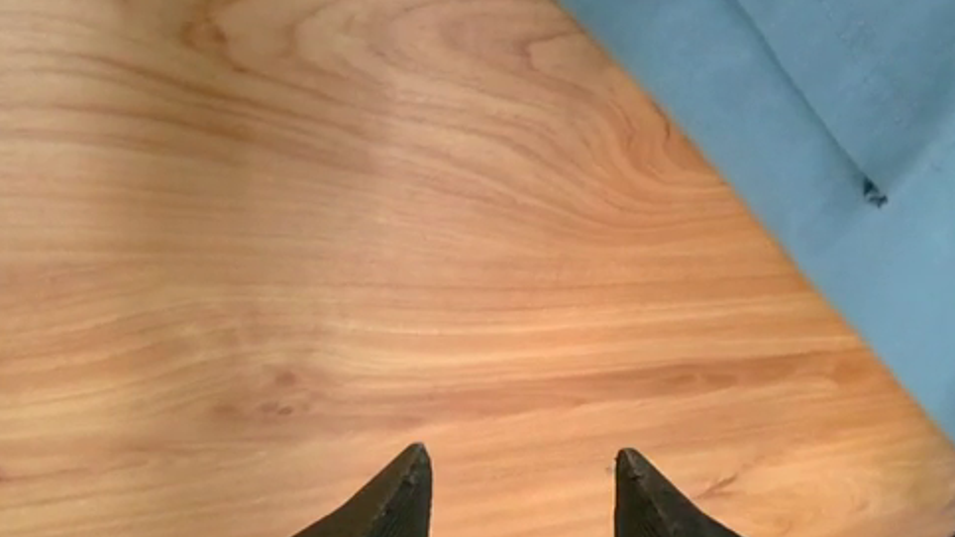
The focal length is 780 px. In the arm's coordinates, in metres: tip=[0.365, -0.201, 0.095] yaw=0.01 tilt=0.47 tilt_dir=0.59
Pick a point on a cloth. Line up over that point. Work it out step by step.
Cloth: at (902, 60)
Going straight down, the gripper lands at: (404, 272)
Offset right in the picture ≈ 0.149 m
Offset up in the picture ≈ 0.047 m
Picture right, in the arm's axes = (cos(yaw), sin(yaw)) = (cos(0.01), sin(0.01)) = (1.000, 0.010)
Picture up, in the arm's axes = (-sin(yaw), cos(yaw)) = (-0.010, 1.000)
Move = offset right * picture right + offset up * picture up = 0.149 * (1.000, 0.010) + 0.047 * (-0.010, 1.000) = (0.149, 0.048) m
Target = tip + move = (0.365, -0.201) + (0.149, 0.048) = (0.514, -0.153) m
Distance to move = sqrt(0.149^2 + 0.048^2) = 0.157 m
Lined up to begin with (within 0.02 m)? 0.157 >= 0.02, so no
